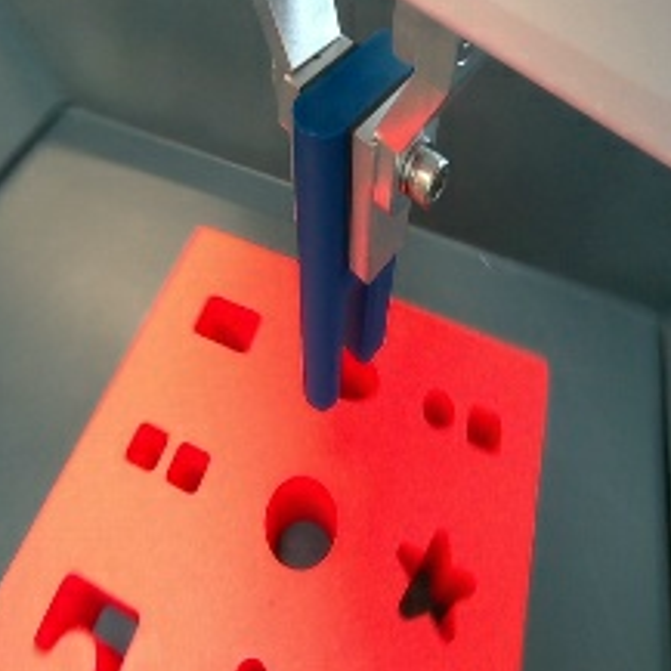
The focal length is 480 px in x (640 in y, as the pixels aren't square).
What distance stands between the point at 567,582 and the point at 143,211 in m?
0.36

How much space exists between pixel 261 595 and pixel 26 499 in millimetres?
167

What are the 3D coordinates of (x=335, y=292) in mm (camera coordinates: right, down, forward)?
(0, -10, 147)

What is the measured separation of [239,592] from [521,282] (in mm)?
270

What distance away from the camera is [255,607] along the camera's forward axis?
220 mm

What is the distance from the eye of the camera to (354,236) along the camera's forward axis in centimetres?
13.3

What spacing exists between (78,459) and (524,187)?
0.32 m

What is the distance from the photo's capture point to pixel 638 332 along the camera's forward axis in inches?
14.17

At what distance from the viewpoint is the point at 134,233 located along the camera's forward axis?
0.38 metres

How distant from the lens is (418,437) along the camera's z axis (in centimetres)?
26.1

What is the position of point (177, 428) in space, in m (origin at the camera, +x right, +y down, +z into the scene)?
(-0.085, 0.037, 0.257)

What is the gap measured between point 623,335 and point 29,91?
0.52m

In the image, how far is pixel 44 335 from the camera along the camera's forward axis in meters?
0.34

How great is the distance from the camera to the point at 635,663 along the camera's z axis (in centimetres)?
26.3

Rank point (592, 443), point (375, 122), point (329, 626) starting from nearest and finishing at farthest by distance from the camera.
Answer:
point (375, 122) → point (329, 626) → point (592, 443)

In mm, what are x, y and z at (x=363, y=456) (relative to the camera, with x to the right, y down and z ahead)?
(14, 47, 254)

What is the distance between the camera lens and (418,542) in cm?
23.6

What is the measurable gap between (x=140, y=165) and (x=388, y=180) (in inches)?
14.40

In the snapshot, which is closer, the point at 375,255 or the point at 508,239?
the point at 375,255

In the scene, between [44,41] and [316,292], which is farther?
[44,41]

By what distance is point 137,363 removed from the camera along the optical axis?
27.3cm

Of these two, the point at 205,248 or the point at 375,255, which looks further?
the point at 205,248

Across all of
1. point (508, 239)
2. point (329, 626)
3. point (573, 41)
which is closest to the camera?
point (573, 41)
